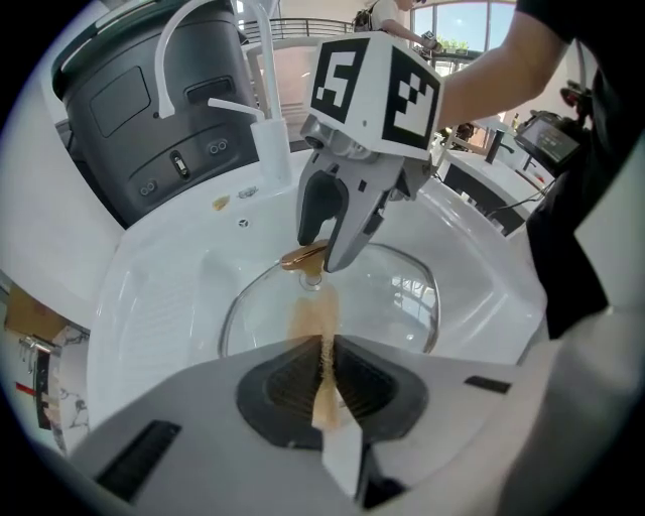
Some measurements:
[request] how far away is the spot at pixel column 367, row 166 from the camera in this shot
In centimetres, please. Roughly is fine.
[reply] 10
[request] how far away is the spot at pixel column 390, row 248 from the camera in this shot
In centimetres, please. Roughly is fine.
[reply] 28
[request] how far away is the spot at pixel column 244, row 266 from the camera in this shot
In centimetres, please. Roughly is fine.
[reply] 32
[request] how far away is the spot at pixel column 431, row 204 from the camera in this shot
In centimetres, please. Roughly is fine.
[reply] 21
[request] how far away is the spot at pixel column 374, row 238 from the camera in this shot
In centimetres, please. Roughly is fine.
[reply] 31
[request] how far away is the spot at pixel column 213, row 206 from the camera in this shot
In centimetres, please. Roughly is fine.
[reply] 25
